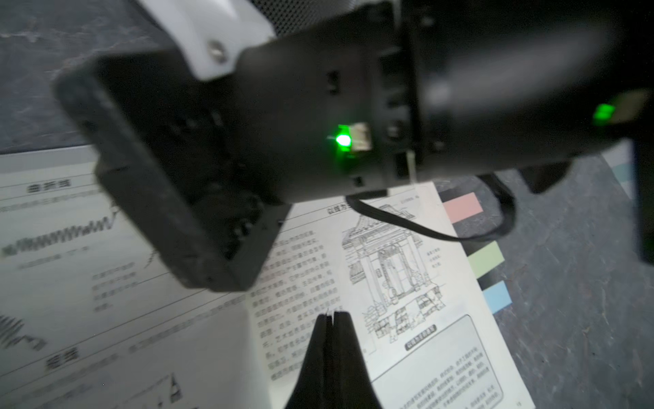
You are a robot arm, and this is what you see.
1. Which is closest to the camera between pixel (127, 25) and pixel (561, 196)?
Pixel (127, 25)
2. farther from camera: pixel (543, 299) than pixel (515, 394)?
Yep
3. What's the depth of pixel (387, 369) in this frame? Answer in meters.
About 0.15 metres
